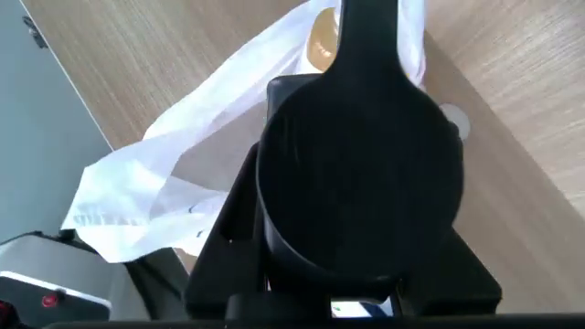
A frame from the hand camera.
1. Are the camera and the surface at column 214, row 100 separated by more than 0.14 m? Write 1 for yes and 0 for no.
1
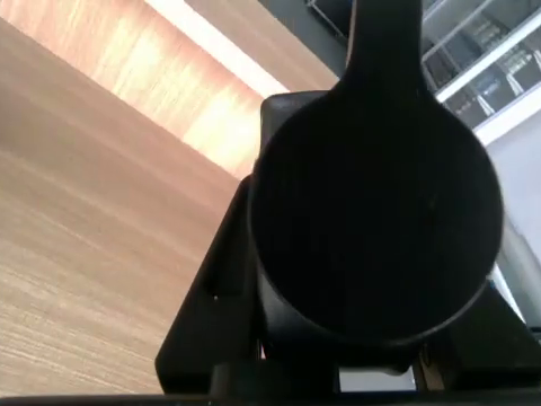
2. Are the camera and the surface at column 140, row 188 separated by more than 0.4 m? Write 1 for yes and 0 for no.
1
